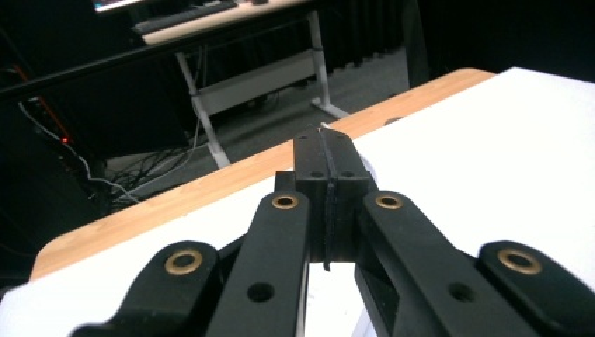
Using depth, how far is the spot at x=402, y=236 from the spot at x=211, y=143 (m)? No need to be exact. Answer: 1.89 m
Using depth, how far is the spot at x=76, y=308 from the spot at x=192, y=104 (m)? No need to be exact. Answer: 1.71 m
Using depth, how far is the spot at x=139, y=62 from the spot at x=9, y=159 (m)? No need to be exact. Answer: 0.64 m
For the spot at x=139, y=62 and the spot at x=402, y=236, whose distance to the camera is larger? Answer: The spot at x=139, y=62
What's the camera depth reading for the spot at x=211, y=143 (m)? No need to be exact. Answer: 1.86 m
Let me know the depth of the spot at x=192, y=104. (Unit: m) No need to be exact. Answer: 1.87 m
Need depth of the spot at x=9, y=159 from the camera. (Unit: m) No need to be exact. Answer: 1.09 m
